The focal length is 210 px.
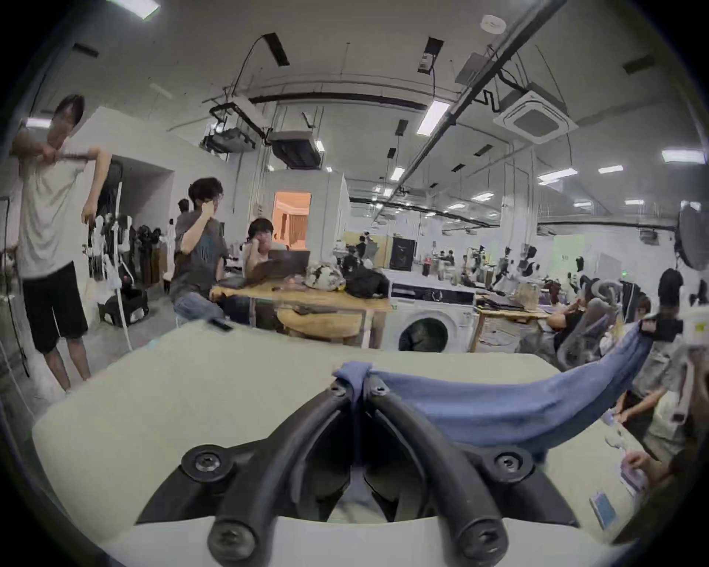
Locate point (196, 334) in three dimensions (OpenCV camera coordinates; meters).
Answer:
(-0.723, 0.232, 0.766)

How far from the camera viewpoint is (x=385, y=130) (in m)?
5.935

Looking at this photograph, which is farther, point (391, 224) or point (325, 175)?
point (391, 224)

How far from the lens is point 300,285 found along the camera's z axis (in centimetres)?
127.4

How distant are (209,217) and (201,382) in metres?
1.069

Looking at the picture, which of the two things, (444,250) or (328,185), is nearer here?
(328,185)

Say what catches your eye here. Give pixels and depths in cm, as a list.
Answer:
- table (213,383): 51.8 cm

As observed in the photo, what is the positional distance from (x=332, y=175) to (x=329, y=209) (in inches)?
41.93

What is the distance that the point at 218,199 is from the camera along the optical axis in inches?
45.05

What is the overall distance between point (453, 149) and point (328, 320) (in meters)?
8.160

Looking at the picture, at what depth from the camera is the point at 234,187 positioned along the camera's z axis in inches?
192.43

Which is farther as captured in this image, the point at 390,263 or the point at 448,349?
the point at 390,263

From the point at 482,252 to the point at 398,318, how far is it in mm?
5955

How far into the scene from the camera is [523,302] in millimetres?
1283

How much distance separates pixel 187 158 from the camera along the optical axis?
10.160 feet

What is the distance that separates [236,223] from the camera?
5.115 meters

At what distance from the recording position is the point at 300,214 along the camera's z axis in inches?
230.25

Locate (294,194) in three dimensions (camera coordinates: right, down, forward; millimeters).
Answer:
(-1762, -2648, 5678)
